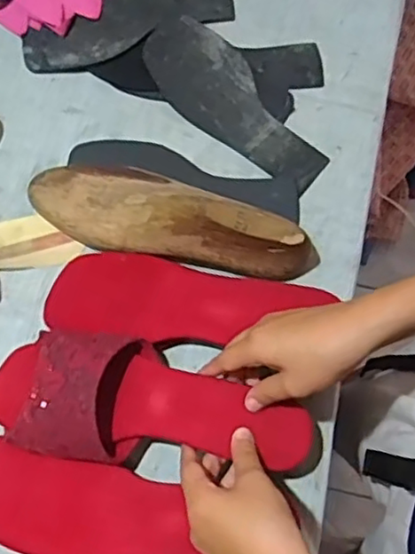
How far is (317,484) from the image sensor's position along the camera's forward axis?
524 mm

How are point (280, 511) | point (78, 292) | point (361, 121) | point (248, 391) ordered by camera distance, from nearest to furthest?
1. point (280, 511)
2. point (248, 391)
3. point (78, 292)
4. point (361, 121)

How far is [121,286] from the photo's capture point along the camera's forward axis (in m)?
0.550

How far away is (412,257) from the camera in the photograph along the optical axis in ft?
4.381

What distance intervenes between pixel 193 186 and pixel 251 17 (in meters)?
0.197

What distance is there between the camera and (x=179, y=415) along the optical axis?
497 mm

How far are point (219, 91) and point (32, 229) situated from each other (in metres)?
0.215

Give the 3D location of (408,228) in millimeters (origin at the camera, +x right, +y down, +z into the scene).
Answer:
(412, -99, 1322)

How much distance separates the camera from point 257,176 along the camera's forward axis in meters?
0.596

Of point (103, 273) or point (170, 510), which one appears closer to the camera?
point (170, 510)

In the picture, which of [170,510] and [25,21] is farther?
[25,21]

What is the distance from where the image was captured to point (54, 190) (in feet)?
1.837

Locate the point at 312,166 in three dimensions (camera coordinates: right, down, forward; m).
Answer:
(0.097, -0.101, 0.592)

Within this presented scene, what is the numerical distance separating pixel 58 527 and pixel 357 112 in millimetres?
442

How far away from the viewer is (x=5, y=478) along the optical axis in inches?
19.85

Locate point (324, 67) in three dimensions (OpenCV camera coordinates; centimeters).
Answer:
(11.3, -20.3, 62.4)

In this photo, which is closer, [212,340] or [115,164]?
[212,340]

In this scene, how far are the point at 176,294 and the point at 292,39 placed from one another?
286 millimetres

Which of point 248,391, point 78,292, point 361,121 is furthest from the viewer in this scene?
point 361,121

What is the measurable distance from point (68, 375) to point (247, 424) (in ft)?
0.446

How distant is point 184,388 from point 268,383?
7.0cm

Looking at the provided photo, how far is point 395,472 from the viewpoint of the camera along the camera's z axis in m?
0.542

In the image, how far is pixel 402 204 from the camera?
1.331 meters
